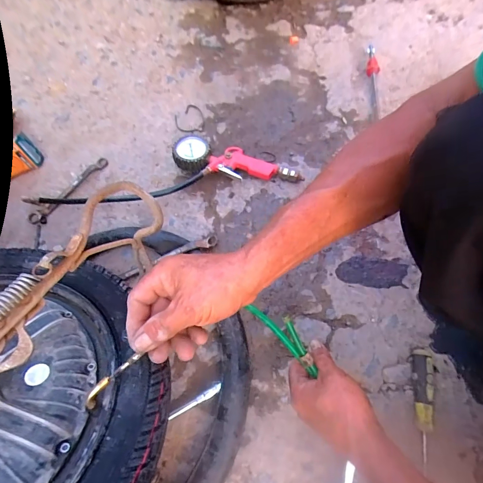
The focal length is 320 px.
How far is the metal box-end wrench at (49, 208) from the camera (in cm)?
61.6
